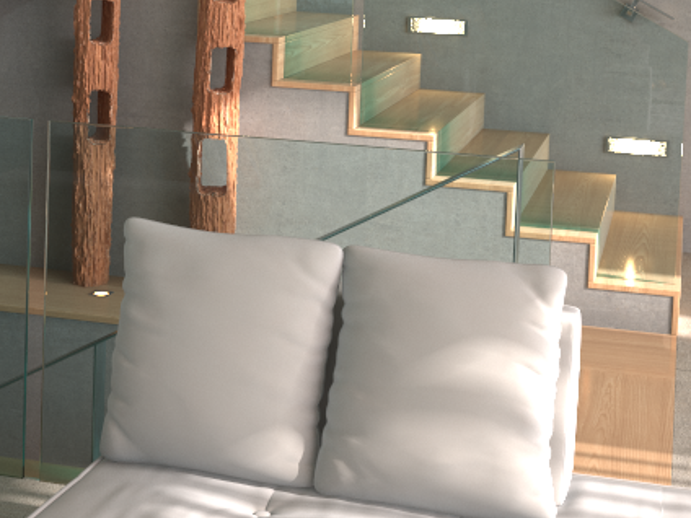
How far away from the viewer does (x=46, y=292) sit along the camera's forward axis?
390 cm

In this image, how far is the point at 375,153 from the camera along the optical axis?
3.60 metres

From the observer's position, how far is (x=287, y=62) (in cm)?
580

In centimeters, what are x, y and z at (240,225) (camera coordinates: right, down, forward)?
(-27, -9, 373)

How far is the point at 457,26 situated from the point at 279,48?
2.35 feet

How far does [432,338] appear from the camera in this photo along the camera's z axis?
2.93 metres

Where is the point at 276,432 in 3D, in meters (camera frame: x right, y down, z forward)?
(-0.14, 0.34, 3.02)

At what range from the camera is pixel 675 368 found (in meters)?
5.20

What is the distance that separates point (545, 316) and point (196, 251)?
73 centimetres

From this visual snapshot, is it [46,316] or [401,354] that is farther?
[46,316]

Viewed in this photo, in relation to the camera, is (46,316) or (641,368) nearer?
(46,316)

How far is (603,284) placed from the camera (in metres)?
5.61

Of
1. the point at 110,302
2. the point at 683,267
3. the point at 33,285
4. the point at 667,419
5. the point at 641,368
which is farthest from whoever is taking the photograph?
the point at 683,267

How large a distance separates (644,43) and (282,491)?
300 centimetres

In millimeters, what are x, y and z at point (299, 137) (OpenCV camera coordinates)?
(-186, -484, 5770)

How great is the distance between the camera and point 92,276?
12.7 ft

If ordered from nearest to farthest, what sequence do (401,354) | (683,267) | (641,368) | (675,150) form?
(401,354) < (641,368) < (675,150) < (683,267)

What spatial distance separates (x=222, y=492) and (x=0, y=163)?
129 centimetres

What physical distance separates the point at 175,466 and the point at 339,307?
1.56 feet

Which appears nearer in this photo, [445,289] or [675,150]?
[445,289]

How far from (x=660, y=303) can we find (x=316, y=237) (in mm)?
2290

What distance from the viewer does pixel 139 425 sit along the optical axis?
3.08 m

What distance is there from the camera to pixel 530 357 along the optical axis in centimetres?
291
